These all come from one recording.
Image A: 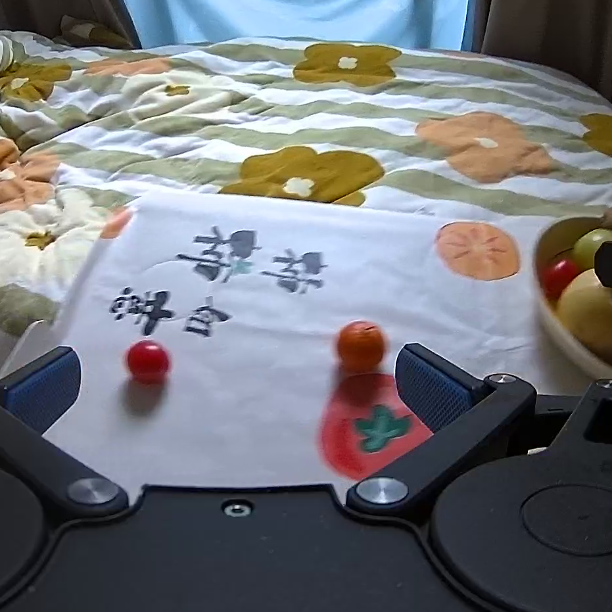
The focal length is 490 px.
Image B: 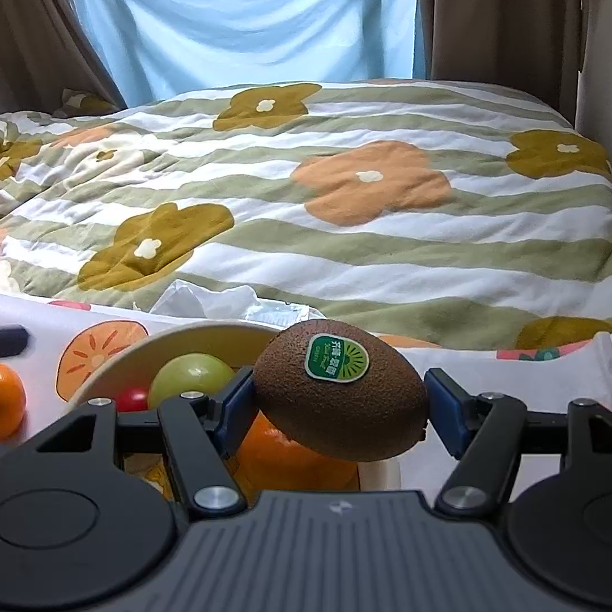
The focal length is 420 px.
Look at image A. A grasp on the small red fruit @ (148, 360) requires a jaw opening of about three centimetres.
